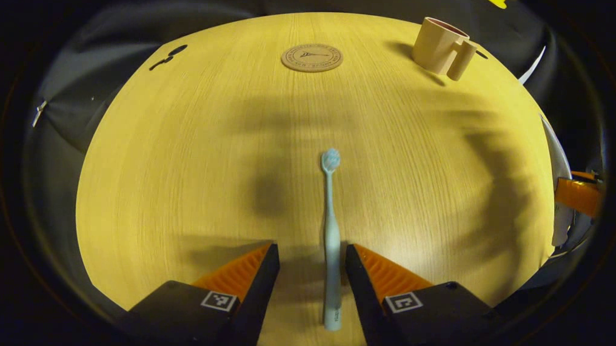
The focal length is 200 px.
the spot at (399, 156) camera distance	6.7 inches
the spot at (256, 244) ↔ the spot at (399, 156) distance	6.2 inches
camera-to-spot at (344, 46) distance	9.8 inches
